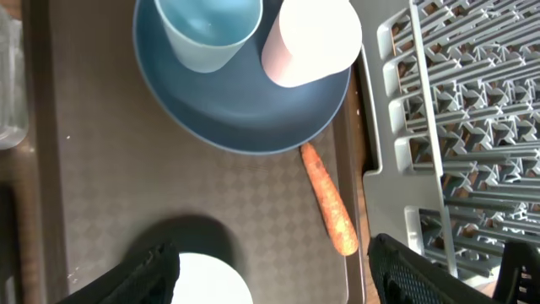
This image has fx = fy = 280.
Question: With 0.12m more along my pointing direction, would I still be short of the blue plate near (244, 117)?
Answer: Yes.

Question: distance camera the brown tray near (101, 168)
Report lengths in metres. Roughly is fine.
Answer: Roughly 0.24m.

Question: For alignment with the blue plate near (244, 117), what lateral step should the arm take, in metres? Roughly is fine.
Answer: Left: 0.03m.

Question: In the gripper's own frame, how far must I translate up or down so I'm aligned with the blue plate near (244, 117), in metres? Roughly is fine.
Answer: Down: 0.02m.

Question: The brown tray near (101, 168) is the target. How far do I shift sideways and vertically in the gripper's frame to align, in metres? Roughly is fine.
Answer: Left: 0.15m / down: 0.05m.

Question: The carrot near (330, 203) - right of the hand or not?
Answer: Yes.

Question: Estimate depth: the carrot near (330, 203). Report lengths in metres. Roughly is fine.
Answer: Roughly 0.29m.

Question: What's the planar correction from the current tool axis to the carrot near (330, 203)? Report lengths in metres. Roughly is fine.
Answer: Right: 0.06m / down: 0.11m.

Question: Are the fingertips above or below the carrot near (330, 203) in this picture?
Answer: Below.

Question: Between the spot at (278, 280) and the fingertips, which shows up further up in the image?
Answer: The fingertips.

